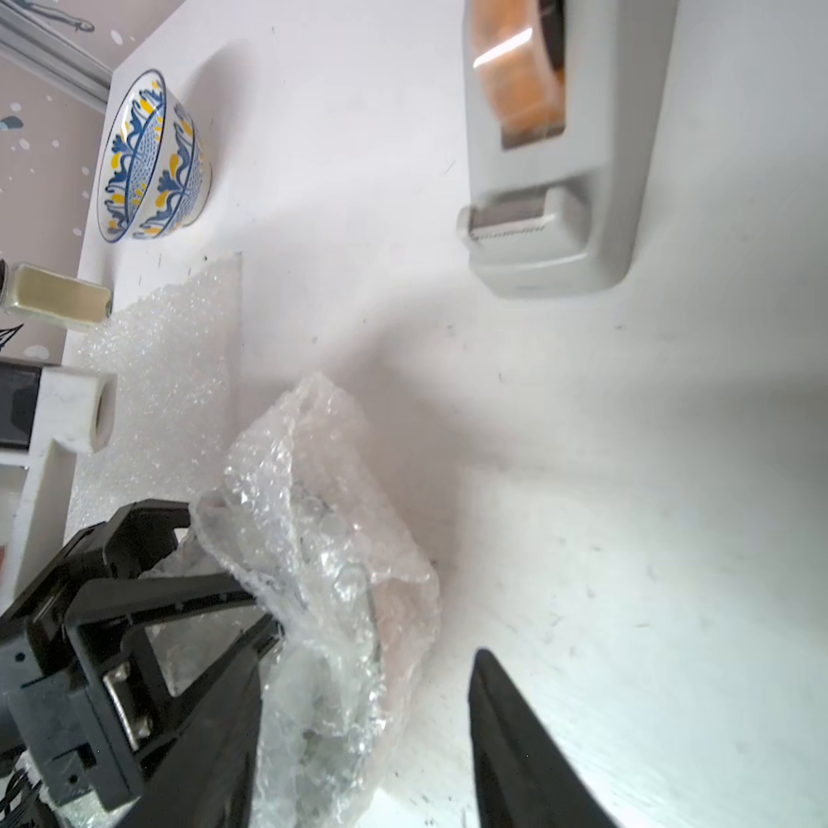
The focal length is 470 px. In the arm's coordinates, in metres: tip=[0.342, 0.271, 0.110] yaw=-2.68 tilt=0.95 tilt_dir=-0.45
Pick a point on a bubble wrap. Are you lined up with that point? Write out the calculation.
Bubble wrap: pixel (301, 527)
Spot straight below the gripper: (541, 615)
Offset right in the picture ≈ -0.047 m
Offset up in the picture ≈ 0.028 m
Picture right, in the arm's axes = (cos(yaw), sin(yaw)) = (cos(-2.68), sin(-2.68)) = (-0.895, -0.445)
Picture up, in the arm's axes = (-sin(yaw), cos(yaw)) = (0.445, -0.895)
Move = offset right × picture right + offset up × picture up = -0.047 × (-0.895, -0.445) + 0.028 × (0.445, -0.895) = (0.055, -0.004) m
New position = tip + move = (0.342, 0.271) + (0.055, -0.004) = (0.397, 0.267) m
Distance to move = √(0.055² + (-0.004)²) = 0.055 m
Lined up (within 0.02 m)? 0.055 ≥ 0.02, so no
